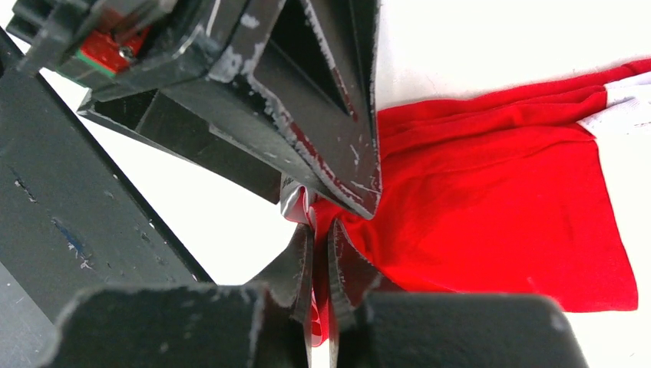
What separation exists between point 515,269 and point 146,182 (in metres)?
0.224

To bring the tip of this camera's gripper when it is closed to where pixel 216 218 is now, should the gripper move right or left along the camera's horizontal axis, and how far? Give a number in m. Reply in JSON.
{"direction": "left", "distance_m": 0.063}

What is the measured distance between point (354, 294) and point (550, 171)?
142mm

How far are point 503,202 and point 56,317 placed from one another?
32.8cm

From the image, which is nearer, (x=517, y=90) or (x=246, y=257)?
(x=517, y=90)

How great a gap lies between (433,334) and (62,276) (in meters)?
0.305

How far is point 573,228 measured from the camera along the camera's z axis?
0.162 meters

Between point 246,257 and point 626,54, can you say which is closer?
point 626,54

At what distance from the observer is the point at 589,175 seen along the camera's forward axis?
0.519 ft

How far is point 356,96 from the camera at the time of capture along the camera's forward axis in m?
0.104

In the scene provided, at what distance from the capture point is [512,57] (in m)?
0.159

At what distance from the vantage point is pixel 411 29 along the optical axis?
166 millimetres

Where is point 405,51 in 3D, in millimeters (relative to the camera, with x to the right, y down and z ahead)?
(44, -67, 169)

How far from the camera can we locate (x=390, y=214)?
0.567 ft

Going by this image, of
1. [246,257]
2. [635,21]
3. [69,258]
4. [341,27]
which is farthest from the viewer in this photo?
[69,258]

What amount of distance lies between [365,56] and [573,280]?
157 mm

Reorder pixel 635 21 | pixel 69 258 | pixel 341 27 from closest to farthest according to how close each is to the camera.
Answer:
pixel 341 27 → pixel 635 21 → pixel 69 258

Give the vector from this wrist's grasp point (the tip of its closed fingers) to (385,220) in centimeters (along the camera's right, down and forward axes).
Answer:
(3.6, 0.2, 2.4)

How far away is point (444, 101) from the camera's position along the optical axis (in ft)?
0.542

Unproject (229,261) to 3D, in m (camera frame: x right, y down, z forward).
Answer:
(-0.058, 0.051, 0.215)

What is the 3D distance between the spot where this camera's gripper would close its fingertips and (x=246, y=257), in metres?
0.082

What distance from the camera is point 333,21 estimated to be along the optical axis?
0.089 metres

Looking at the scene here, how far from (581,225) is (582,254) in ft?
0.049

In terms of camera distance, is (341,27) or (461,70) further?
(461,70)

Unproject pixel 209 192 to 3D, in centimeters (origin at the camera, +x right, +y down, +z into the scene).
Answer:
(-6.9, 0.6, 20.8)

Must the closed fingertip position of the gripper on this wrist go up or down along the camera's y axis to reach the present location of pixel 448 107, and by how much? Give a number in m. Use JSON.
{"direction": "up", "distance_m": 0.055}

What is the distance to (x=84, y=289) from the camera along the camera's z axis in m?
0.248
